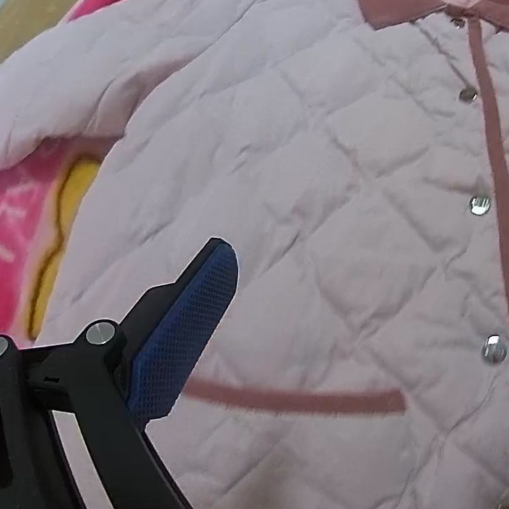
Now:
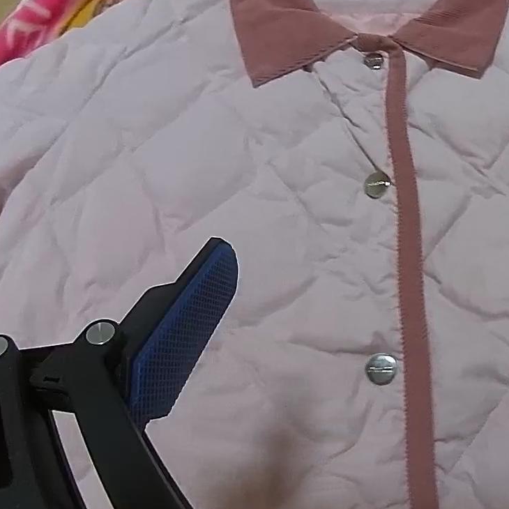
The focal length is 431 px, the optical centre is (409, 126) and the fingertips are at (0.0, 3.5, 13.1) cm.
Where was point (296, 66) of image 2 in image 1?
[405, 20]
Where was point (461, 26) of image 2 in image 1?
out of view
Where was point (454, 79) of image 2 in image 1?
out of view
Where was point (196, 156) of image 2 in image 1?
[333, 69]
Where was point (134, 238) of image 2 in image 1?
[286, 119]
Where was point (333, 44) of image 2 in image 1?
[430, 8]
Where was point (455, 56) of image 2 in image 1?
out of view
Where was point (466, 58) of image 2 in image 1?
out of view
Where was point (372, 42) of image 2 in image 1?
[457, 10]
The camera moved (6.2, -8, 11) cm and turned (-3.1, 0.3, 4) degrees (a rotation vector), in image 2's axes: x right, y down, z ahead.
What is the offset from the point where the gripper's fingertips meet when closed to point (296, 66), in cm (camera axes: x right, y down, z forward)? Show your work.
Match in image 1: (405, 20)
Lens distortion: small
With the camera's turn undone = (405, 20) rotated by (3.1, -0.3, -4) degrees = (394, -4)
Shift in x = 394 − 296 = 98 px
Pixels from centre = 394 − 409 = -15 px
Depth = (focal length × move right − pixels from centre × move ahead) / shift = (431 × 6.2 − (-15) × 11) / 98 = (2672.2 − (-165)) / 98 = 2837.2 / 98 = 29.0 cm
Right of the camera ≈ -7.8 cm
Down from the camera ≈ -4.2 cm
Offset = (right, down, depth) − fingertips = (-7.8, -4.2, 29.0) − (0.0, 3.5, 13.1) = (-7.8, -7.7, 15.9) cm
Between the fingers? no
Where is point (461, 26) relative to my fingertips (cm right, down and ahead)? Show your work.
Match in image 1: out of view, so can't triangulate
Depth ≈ 30.4 cm
Right of the camera ≈ 3.7 cm
Down from the camera ≈ -7.3 cm
Offset = (right, down, depth) − fingertips = (3.7, -7.3, 30.4) − (0.0, 3.5, 13.1) = (3.7, -10.8, 17.3) cm
Between the fingers? no
